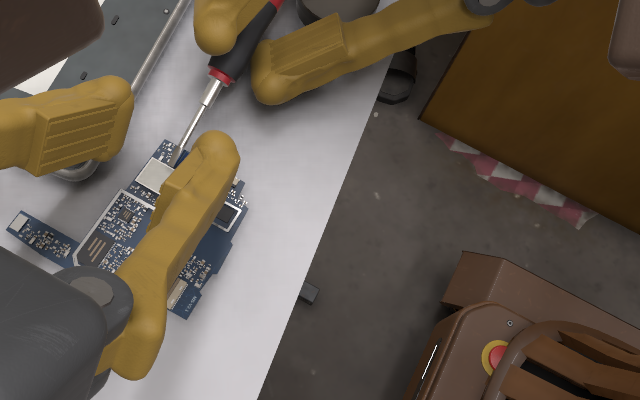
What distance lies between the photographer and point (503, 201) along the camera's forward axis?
101.8 centimetres

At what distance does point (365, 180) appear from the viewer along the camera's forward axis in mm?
1001

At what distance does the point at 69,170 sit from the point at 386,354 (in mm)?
751

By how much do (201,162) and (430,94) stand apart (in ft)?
3.067

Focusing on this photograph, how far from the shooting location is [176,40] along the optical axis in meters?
0.257

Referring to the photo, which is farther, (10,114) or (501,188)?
(501,188)

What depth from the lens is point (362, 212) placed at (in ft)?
3.217

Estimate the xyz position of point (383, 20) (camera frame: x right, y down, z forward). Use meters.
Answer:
(0.024, -0.068, 0.226)

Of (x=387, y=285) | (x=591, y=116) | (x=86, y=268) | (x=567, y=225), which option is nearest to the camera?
(x=86, y=268)

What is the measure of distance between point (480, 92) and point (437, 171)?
0.168 meters

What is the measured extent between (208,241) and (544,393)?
0.562m

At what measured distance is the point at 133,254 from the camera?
143 millimetres

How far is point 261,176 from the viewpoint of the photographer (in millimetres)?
240

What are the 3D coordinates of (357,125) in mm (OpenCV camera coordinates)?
(16, -32, 253)

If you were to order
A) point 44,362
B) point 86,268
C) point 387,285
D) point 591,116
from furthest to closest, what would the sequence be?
point 387,285, point 591,116, point 86,268, point 44,362

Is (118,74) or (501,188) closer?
(118,74)

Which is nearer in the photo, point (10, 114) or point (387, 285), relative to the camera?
point (10, 114)

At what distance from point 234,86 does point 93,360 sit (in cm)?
16.6

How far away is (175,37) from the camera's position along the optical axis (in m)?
0.257

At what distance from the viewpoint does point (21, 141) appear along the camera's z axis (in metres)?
0.175

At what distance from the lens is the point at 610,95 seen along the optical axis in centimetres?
78.7

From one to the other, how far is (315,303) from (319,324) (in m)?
0.033

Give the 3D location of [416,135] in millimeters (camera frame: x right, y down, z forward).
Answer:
(169, -113, 1042)
